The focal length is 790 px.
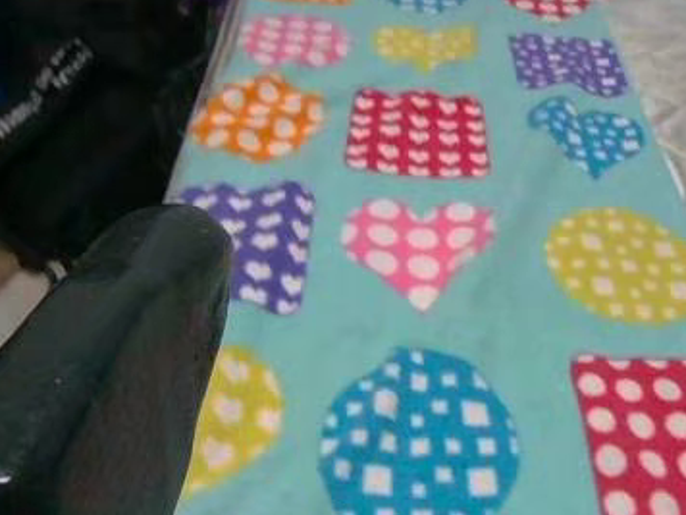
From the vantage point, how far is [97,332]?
0.07m

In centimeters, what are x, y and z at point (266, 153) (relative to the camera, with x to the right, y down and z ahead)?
(-6.7, -9.4, 71.2)

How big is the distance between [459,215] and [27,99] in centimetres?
79.1

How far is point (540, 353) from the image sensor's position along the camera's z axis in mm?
557

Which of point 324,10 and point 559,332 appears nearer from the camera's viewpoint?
point 559,332

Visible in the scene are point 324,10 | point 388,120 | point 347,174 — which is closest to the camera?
point 347,174

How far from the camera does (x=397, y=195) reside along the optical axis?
26.92 inches

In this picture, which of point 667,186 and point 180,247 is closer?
point 180,247

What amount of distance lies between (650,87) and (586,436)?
0.52 metres

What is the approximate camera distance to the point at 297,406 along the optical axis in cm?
51.4

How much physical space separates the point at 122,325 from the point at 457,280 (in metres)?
0.55

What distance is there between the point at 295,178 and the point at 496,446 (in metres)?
0.30

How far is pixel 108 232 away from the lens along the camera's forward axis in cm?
9.5

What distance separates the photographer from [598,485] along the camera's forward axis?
481 mm

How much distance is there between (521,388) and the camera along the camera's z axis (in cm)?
53.3

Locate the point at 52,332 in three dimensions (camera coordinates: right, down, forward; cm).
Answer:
(-2.5, 0.6, 7.2)

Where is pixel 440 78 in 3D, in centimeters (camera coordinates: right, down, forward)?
(10.6, -19.6, 83.9)

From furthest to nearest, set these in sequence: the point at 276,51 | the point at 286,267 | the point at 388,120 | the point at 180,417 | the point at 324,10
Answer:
the point at 324,10 > the point at 276,51 > the point at 388,120 > the point at 286,267 > the point at 180,417

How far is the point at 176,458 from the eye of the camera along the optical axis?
0.09 m

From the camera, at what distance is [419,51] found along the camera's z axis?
2.888 ft

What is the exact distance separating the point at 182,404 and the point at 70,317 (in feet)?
0.07

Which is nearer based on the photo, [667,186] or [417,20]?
[667,186]

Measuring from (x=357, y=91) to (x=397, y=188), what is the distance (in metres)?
0.16
